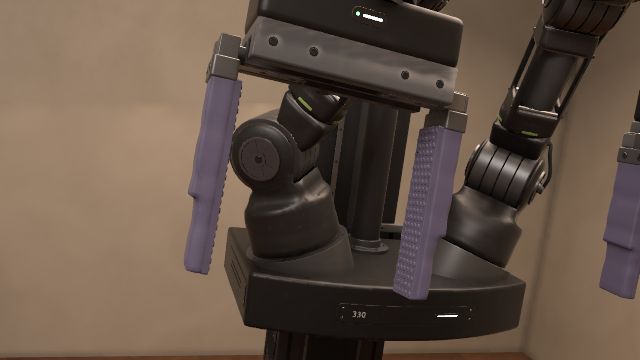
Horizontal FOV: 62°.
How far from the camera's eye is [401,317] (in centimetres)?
76.1

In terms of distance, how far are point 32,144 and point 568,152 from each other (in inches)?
98.03

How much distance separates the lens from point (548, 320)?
9.164 feet

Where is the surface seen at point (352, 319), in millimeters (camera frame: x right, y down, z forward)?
(45, 193, 746)

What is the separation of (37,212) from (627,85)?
8.559 ft

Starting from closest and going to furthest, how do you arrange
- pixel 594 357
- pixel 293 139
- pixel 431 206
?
pixel 431 206 < pixel 293 139 < pixel 594 357

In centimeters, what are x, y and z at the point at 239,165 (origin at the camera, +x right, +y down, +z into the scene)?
(-11.3, -2.0, 75.7)

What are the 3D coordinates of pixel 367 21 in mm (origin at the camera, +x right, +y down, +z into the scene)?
(24, -80, 273)

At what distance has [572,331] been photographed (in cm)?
263.2

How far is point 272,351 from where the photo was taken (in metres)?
1.065

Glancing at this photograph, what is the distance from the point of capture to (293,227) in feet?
2.455

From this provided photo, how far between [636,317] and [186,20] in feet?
7.444

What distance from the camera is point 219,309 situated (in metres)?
2.435

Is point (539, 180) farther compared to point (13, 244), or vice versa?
point (13, 244)

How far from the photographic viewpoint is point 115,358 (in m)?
2.320

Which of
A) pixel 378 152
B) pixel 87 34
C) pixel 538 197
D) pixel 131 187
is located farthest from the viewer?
pixel 538 197

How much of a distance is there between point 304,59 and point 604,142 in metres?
2.653

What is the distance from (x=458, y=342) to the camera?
2.829m

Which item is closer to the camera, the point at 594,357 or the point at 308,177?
the point at 308,177

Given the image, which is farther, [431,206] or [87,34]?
[87,34]

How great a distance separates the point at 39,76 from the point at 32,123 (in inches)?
7.27

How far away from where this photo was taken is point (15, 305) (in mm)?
2191

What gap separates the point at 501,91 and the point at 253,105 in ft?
4.053
